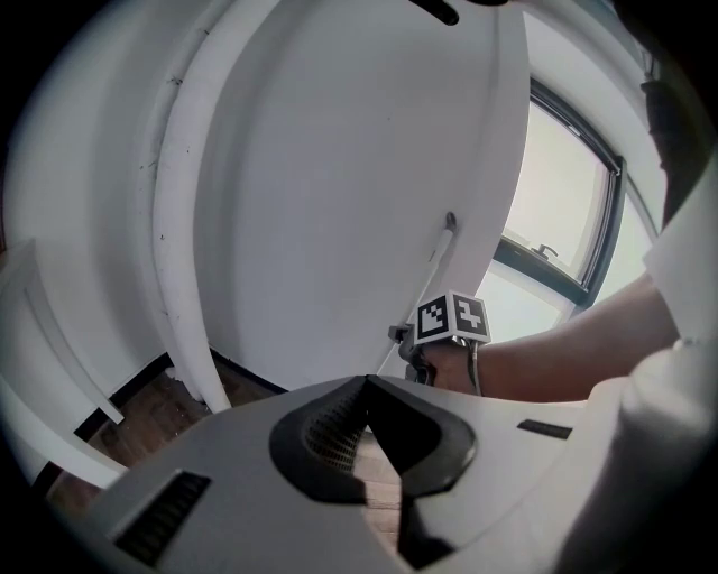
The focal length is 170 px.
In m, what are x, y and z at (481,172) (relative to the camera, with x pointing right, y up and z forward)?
(0.249, 0.240, 0.265)

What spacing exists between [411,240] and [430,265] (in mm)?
69

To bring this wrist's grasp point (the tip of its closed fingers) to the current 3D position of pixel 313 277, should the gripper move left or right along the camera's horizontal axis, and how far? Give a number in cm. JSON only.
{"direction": "left", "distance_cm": 13.2}

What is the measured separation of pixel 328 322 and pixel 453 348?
34.7cm

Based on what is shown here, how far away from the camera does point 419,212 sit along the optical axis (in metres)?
0.329

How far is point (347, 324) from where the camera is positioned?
1.496 feet

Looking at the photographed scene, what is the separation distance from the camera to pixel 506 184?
257 millimetres

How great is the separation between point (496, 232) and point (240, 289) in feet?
2.409

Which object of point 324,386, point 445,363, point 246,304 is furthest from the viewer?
point 246,304

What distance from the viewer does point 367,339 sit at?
0.459 metres

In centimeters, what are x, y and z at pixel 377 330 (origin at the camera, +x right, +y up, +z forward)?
(4.3, -11.3, 44.3)

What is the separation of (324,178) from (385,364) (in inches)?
20.47

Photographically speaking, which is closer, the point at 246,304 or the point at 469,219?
the point at 469,219

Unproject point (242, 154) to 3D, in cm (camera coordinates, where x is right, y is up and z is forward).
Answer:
(-33.2, 37.7, 34.3)

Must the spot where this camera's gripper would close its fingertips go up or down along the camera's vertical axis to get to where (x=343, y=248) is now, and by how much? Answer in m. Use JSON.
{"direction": "up", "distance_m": 0.146}

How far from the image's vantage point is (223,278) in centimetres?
50.1

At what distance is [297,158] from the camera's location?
333 millimetres

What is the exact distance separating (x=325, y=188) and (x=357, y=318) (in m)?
0.330

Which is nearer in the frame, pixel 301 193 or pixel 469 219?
pixel 469 219

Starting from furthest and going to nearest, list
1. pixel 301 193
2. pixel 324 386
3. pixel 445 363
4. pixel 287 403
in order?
pixel 301 193, pixel 445 363, pixel 324 386, pixel 287 403

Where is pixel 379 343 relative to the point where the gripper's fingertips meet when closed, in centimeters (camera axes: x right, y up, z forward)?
(4.3, -10.2, 34.5)

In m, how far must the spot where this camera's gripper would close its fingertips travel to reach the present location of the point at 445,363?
0.140

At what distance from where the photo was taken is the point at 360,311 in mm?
434

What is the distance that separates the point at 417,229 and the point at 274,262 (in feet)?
1.250

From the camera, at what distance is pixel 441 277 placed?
35.9 centimetres

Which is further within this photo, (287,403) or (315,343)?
(315,343)

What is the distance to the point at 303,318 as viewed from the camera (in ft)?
1.583
